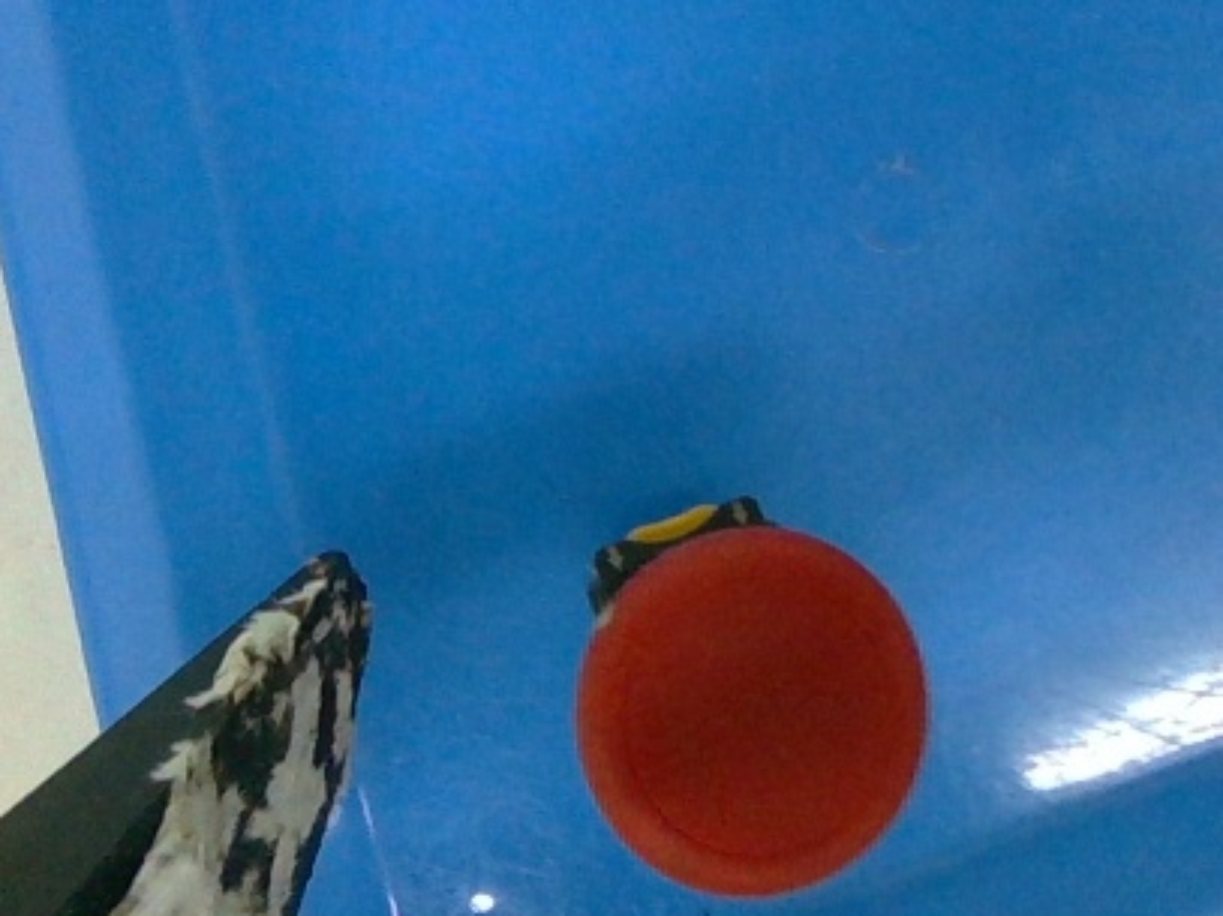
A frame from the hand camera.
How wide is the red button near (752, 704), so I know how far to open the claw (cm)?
3.8 centimetres
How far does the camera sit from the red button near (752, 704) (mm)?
129 millimetres
